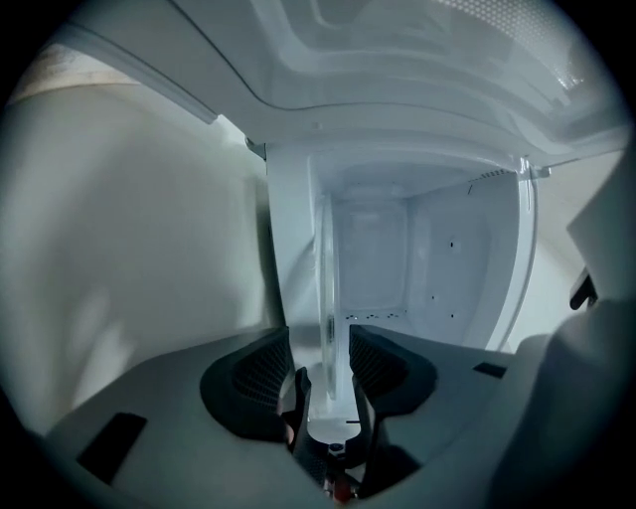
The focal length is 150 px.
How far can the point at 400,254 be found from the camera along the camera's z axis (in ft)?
0.90

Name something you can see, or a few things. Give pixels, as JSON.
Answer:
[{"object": "turntable plate", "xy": [326, 287]}]

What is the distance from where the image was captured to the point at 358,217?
11.47 inches

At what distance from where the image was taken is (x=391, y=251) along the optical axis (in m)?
0.28

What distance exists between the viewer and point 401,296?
30.9 centimetres

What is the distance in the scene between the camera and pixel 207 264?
9.4cm

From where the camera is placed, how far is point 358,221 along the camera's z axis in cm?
29.1

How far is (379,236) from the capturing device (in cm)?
28.9

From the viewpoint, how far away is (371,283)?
316 mm

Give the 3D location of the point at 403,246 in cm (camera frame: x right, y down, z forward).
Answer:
(16.4, -1.2, 26.7)

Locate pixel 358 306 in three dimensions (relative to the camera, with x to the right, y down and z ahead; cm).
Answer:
(8.5, 11.8, 30.8)
